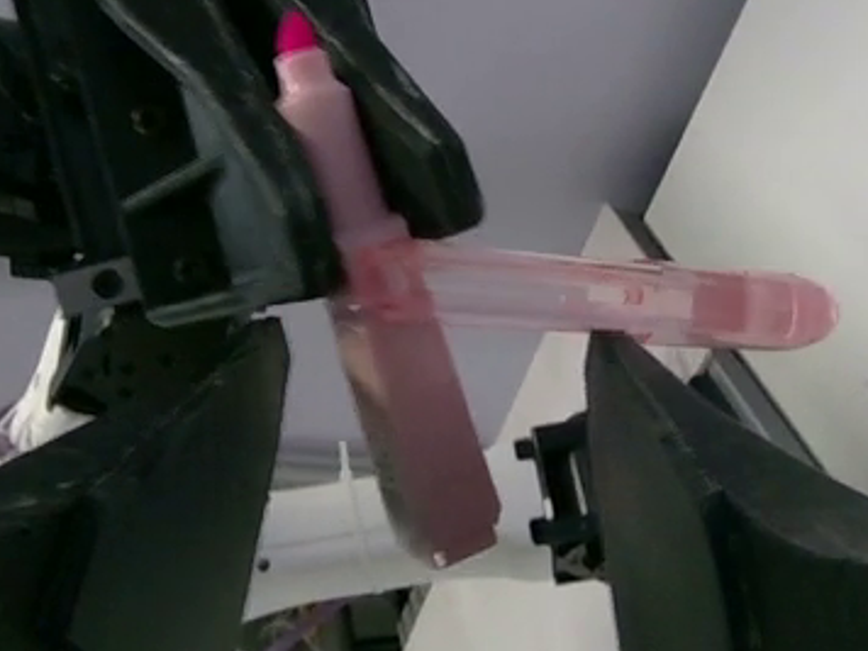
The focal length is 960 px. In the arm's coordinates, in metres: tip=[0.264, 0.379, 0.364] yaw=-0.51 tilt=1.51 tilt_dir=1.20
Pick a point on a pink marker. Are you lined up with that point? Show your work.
Pink marker: at (435, 481)
Where the gripper would land if lowered straight down: (432, 342)
Error right in the image ~ 0.012 m
Error up in the image ~ -0.025 m
Image right, in the arm's axes = (cos(yaw), sin(yaw)) = (cos(-0.51), sin(-0.51)) = (0.873, -0.488)
Image up, in the arm's axes = (-sin(yaw), cos(yaw)) = (0.488, 0.873)
Move = error right * image right + error up * image up = 0.012 * (0.873, -0.488) + (-0.025) * (0.488, 0.873) = (-0.002, -0.028) m
Target = tip + move = (0.264, 0.379) + (-0.002, -0.028) = (0.262, 0.351) m
Distance to move = sqrt((-0.002)**2 + (-0.028)**2) = 0.028 m
Lined up (within 0.02 m)? 0.028 >= 0.02, so no
